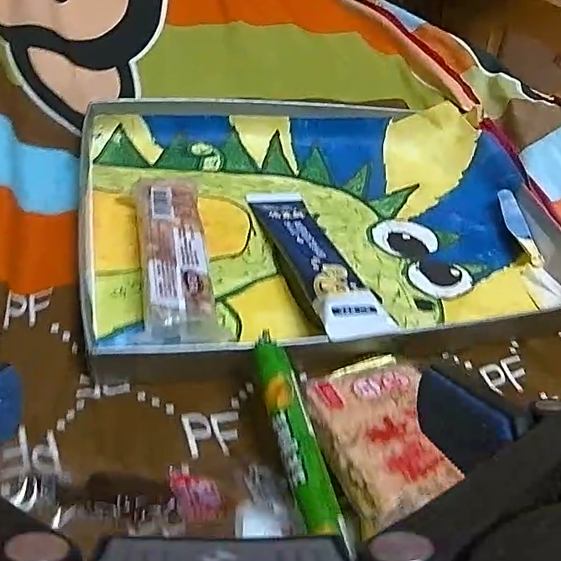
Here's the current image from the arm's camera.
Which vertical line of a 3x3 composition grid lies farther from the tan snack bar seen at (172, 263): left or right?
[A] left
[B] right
B
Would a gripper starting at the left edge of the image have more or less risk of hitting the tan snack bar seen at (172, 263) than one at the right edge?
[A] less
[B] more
B
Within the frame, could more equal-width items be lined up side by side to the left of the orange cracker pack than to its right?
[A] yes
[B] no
A
